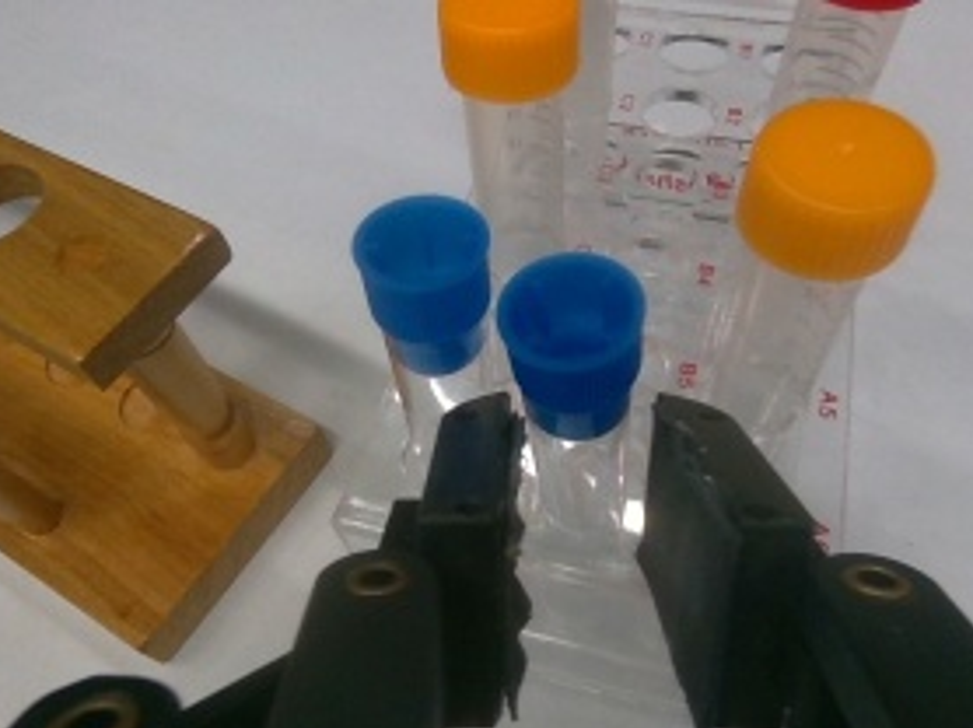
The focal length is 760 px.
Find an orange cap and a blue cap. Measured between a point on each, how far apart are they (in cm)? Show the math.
Orange cap: at (838, 176), depth ≈ 8.6 cm
Blue cap: at (572, 306), depth ≈ 7.1 cm
Gap across the image ≈ 3.6 cm
Depth gap = 8.6 - 7.1 = 1.5 cm
Straight-line distance = sqrt(gap across the image^2 + depth gap^2) = sqrt(3.6^2 + 1.5^2) = 3.9 cm
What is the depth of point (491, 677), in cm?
7.7
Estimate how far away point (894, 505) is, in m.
0.194
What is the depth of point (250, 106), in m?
0.292
